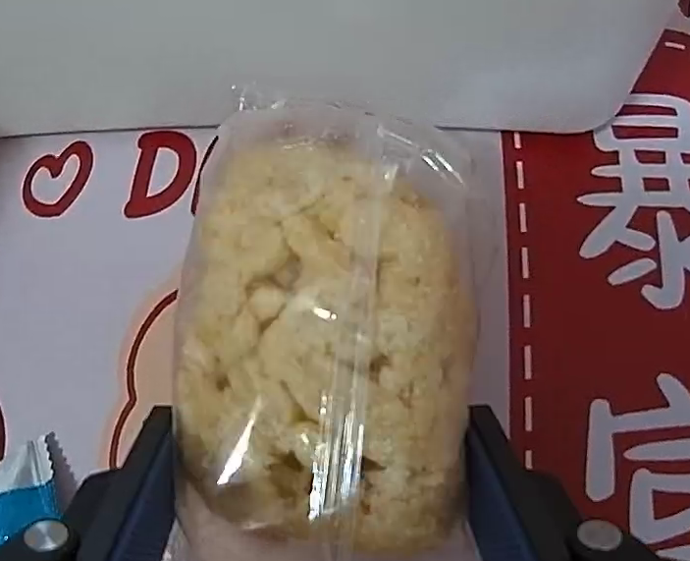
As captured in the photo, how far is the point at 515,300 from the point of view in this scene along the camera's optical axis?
152 mm

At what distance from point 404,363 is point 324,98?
85mm

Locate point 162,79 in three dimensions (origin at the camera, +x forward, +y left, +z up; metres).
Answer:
(0.155, 0.051, 0.056)

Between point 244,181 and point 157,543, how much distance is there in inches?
2.85

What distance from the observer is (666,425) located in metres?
0.134

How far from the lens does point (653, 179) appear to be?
0.156 metres

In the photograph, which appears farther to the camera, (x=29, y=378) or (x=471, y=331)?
(x=29, y=378)

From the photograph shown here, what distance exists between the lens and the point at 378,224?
0.114m

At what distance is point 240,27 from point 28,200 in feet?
0.362

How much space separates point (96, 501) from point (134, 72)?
0.381ft

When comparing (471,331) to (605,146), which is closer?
(471,331)

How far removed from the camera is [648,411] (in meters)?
0.137

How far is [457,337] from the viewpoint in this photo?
0.370 ft

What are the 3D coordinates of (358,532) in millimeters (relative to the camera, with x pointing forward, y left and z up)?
(103, -3, -46)

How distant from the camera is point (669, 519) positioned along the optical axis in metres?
0.126

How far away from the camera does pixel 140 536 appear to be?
86 millimetres

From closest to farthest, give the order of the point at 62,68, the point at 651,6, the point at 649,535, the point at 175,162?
the point at 651,6, the point at 649,535, the point at 62,68, the point at 175,162

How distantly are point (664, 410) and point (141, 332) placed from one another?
0.145 meters

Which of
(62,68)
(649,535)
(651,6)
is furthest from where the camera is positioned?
(62,68)

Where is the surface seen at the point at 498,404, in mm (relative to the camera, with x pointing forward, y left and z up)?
(144, -38, -31)

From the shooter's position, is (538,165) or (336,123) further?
(538,165)

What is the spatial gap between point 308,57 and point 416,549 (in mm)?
113

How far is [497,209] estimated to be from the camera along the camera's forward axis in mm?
161
